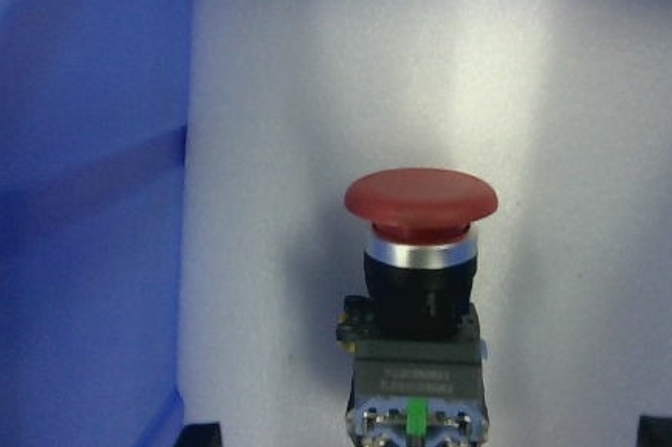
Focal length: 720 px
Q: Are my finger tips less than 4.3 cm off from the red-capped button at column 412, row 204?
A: no
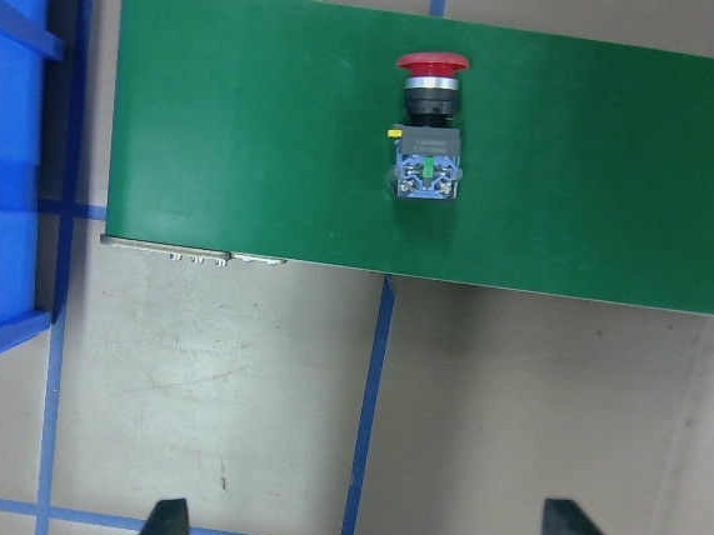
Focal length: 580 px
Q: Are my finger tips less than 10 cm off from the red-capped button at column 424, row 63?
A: no
